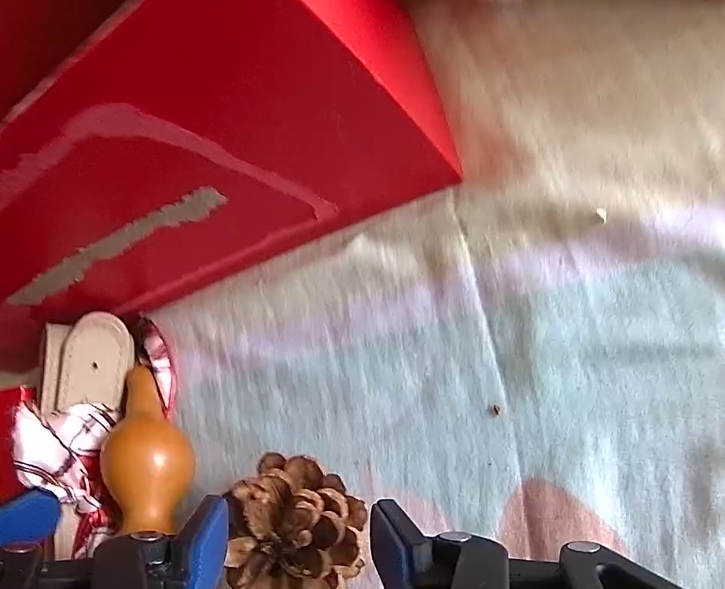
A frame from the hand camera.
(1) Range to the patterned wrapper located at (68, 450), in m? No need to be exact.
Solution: 0.22m
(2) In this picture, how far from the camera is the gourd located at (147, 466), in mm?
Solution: 211mm
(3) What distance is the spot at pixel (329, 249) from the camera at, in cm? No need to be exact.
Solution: 23cm
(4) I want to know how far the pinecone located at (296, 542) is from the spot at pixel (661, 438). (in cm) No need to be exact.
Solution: 11cm
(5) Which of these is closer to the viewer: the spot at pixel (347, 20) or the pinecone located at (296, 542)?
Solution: the spot at pixel (347, 20)
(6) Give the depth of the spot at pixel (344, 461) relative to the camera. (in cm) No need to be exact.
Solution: 20cm
